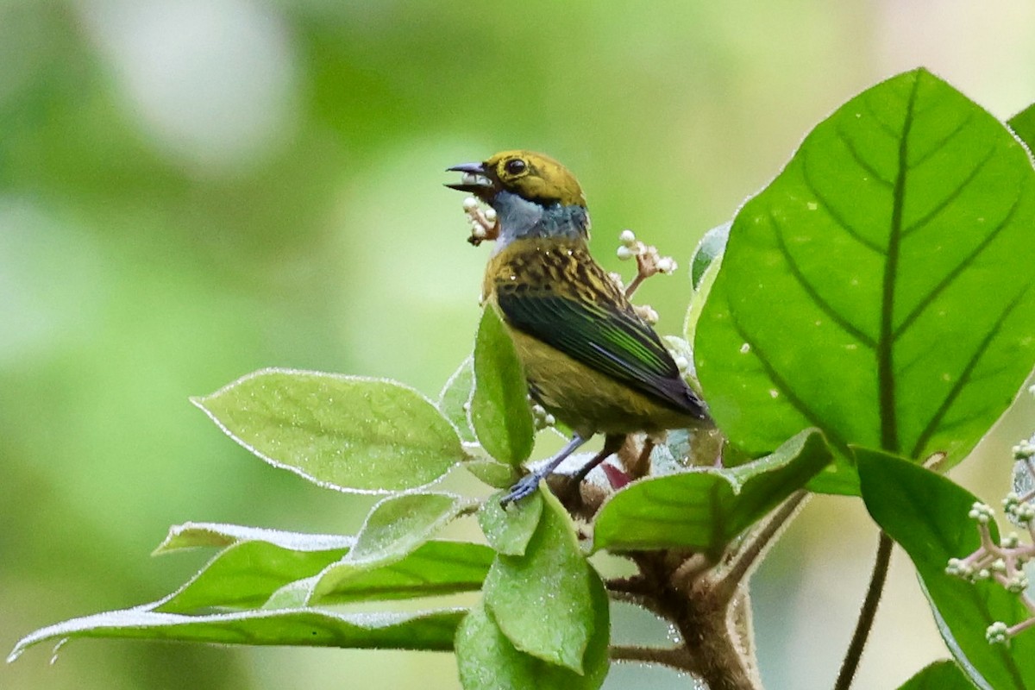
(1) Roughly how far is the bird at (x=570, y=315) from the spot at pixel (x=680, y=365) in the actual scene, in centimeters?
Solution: 4.3 cm.
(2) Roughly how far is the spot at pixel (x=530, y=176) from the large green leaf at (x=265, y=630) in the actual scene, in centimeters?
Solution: 26.6 cm.
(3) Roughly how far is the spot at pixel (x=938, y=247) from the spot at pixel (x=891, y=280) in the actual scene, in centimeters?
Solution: 1.5 cm.
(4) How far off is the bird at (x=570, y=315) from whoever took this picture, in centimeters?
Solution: 60.2 cm.
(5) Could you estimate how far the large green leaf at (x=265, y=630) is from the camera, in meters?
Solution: 0.501 m.
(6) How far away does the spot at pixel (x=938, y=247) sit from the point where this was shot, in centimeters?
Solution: 47.4 cm.
